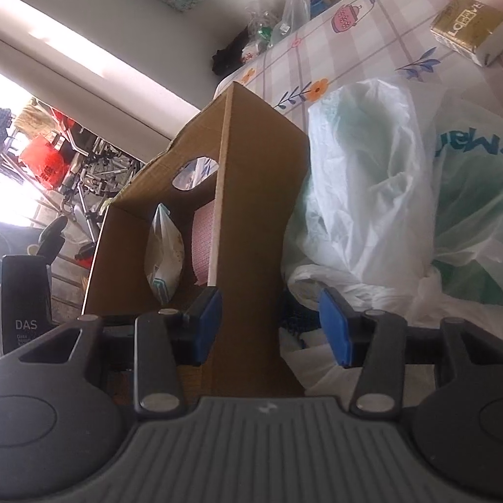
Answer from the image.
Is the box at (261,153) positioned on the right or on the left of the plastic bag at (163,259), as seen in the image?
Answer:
Right
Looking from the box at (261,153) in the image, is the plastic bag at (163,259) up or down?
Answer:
Down
